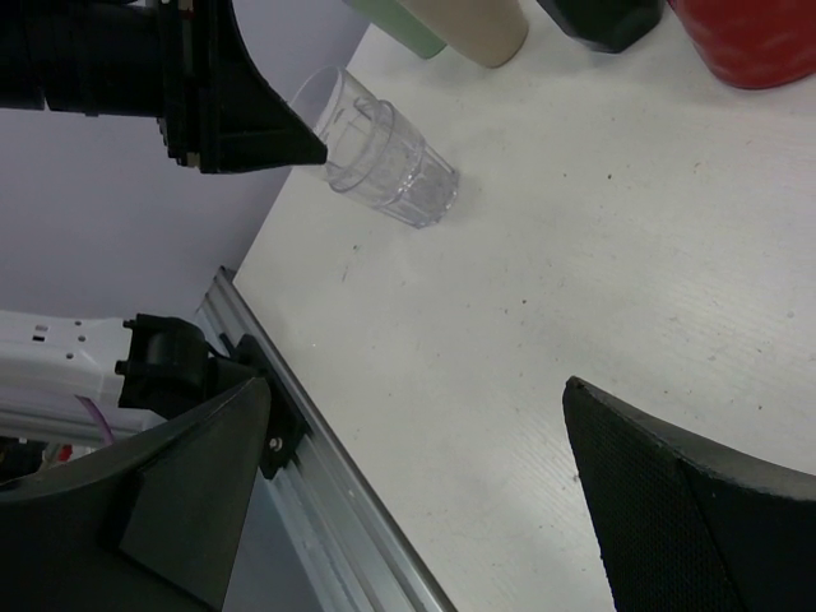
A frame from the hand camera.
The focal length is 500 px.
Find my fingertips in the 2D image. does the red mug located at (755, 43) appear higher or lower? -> higher
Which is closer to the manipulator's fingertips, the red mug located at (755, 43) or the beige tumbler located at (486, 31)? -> the red mug
